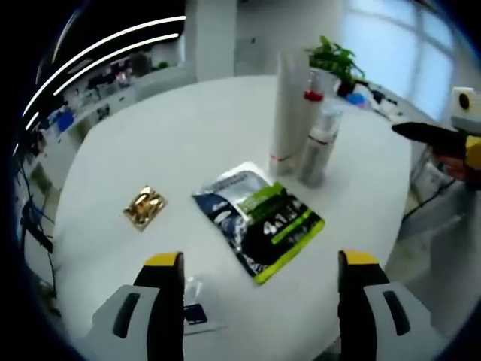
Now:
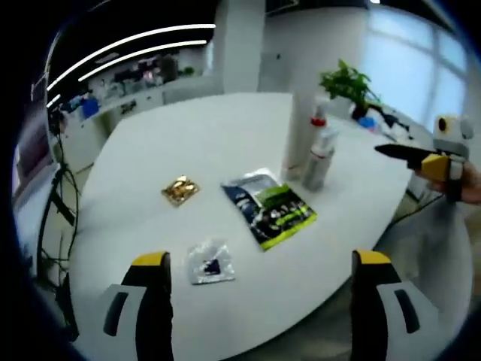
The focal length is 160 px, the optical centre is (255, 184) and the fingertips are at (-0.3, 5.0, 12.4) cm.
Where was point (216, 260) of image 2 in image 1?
[199, 305]
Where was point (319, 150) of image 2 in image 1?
[321, 134]
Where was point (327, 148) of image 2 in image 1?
[331, 131]
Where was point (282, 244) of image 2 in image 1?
[282, 271]
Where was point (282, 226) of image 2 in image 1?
[280, 245]
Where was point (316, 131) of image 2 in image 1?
[314, 109]
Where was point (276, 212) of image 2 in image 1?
[269, 225]
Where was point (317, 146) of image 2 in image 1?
[318, 128]
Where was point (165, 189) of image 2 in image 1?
[127, 208]
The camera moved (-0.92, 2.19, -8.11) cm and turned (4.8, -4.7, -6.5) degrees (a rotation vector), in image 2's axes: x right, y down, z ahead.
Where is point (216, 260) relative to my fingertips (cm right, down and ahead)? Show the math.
Same point in image 1: (199, 305)
Lens distortion: too large to triangulate
Depth by eye ~ 19.8 cm
Right of the camera ~ -5.4 cm
Down from the camera ~ 10.4 cm
From the fingertips = (right, down, depth) - fingertips = (-5.4, 10.4, 19.8) - (-0.3, 5.0, 12.4) = (-5.1, 5.4, 7.4) cm
Between the fingers? no
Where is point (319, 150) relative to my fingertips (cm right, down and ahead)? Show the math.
Same point in image 1: (321, 134)
Lens distortion: small
With the camera's turn undone = (321, 134) rotated by (-4.8, 4.7, 6.5) degrees = (340, 155)
Parallax in x = 340 - 319 = 21 px
Pixels from centre = 340 - 255 = 85 px
Depth = (focal length * move right - pixels from centre * move ahead) / parallax = (160 * (-0.92) - 85 * (-8.11)) / 21 = (-147.2 - (-689.35)) / 21 = 542.15 / 21 = 25.8 cm
Right of the camera ~ 11.1 cm
Down from the camera ~ -5.9 cm
From the fingertips = (right, down, depth) - fingertips = (11.1, -5.9, 25.8) - (-0.3, 5.0, 12.4) = (11.4, -10.9, 13.4) cm
Between the fingers? no
